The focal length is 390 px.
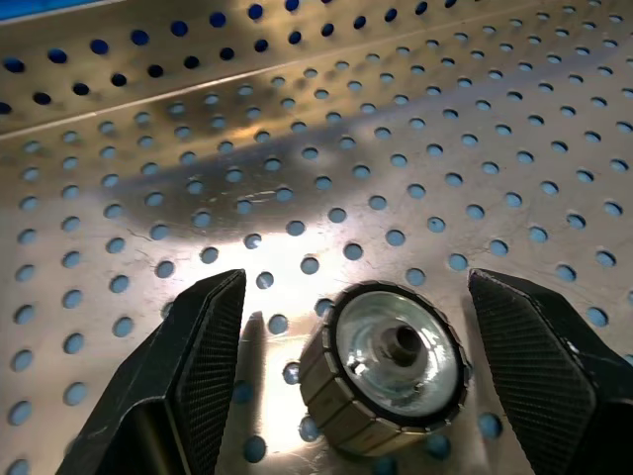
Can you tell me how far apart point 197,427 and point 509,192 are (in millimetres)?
126

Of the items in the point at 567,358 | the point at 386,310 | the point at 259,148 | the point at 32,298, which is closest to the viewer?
the point at 567,358

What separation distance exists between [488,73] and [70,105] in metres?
0.176

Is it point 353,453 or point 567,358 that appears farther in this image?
point 353,453

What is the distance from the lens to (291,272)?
123 mm

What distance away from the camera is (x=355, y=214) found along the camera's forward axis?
0.134m

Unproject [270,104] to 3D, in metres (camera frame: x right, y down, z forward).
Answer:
(-0.017, -0.056, 0.160)

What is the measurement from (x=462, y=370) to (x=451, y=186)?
7.5 cm

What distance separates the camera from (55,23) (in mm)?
132

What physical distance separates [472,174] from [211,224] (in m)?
0.095

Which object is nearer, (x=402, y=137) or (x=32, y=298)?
(x=32, y=298)

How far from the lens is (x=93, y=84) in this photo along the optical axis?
152 millimetres

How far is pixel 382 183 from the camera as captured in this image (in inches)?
5.52

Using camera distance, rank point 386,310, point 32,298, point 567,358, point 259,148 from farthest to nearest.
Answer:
point 259,148
point 32,298
point 386,310
point 567,358

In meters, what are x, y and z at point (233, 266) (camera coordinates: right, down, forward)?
(-0.025, 0.008, 0.123)

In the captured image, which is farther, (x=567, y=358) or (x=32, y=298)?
(x=32, y=298)

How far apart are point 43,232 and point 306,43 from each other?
0.420ft

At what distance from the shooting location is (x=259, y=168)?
0.468 feet

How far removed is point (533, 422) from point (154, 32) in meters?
0.169

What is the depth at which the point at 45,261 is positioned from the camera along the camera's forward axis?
121mm

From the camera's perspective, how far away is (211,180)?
0.458 feet

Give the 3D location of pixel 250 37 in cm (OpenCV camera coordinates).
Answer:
(-2.5, -8.5, 16.1)

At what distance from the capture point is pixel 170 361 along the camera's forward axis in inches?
2.51
